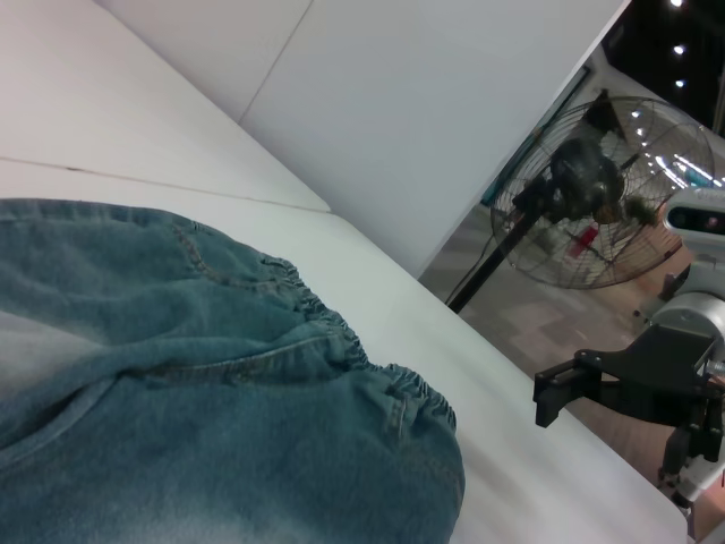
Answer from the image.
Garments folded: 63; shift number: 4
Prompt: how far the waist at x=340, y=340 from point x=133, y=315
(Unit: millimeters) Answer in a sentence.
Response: I get 161 mm.

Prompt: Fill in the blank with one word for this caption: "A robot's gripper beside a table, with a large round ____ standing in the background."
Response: Fan

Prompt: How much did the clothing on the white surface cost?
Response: I can't tell its price from the photo.

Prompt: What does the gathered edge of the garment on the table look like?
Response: Bunched and ruffled

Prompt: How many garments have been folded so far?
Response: 63 garments

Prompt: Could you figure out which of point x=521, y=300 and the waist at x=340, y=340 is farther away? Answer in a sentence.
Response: Point x=521, y=300 is further.

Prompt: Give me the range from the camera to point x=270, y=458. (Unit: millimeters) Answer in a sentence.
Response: It's about 377 mm away.

